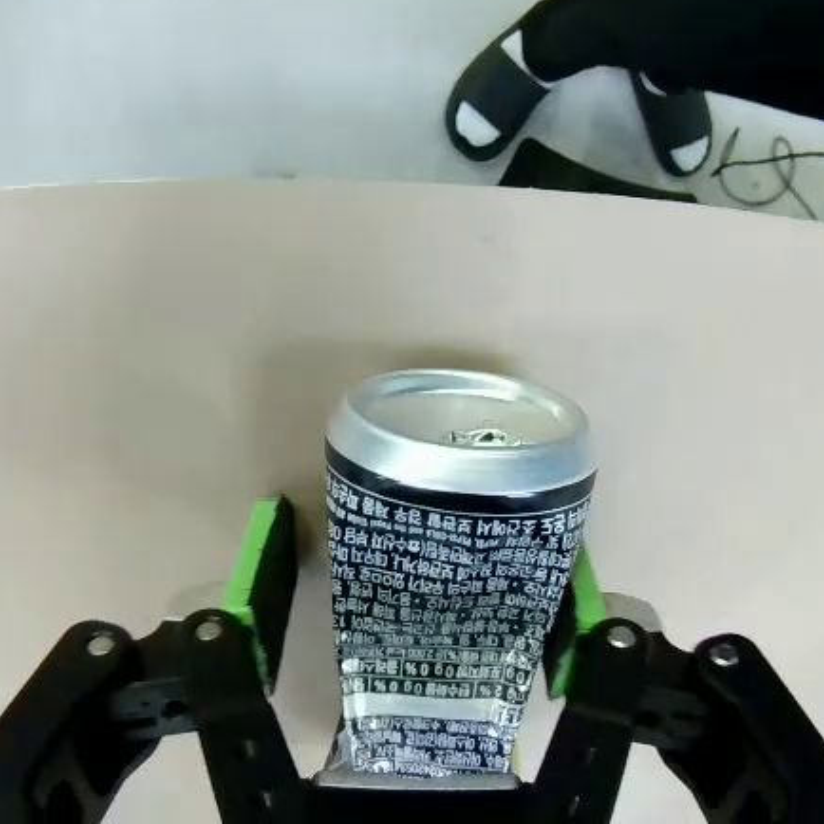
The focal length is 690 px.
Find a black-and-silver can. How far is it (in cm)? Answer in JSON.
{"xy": [462, 471], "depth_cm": 10.5}
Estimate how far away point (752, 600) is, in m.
0.18
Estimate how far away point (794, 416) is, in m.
0.16
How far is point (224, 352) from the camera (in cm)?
14.4
